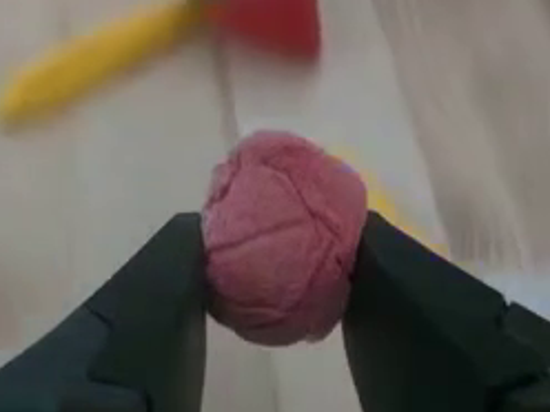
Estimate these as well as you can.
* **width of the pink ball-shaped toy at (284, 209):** 2.0 centimeters
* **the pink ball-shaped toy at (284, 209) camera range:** 9.1 centimeters
